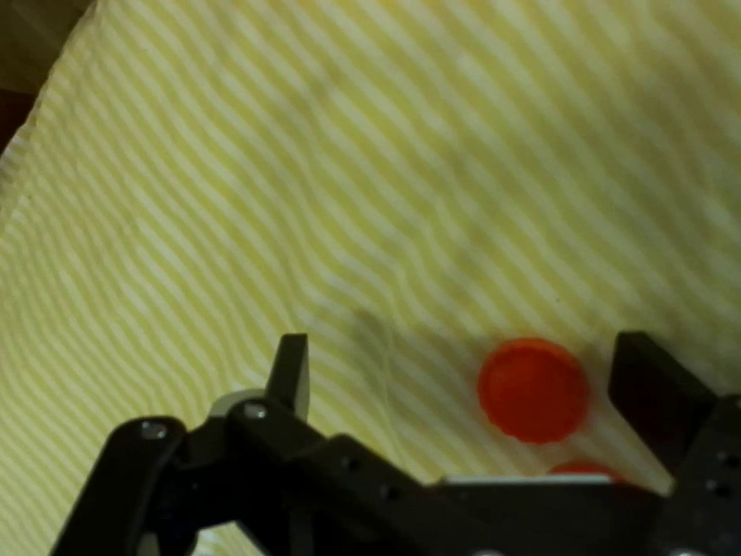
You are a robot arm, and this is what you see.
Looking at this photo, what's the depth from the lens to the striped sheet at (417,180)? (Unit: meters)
Its depth is about 0.167m.

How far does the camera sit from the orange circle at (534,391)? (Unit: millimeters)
About 158mm.

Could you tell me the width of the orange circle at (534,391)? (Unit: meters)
The orange circle at (534,391): about 0.030m.

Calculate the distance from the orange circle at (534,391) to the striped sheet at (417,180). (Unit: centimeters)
Around 6.9cm.

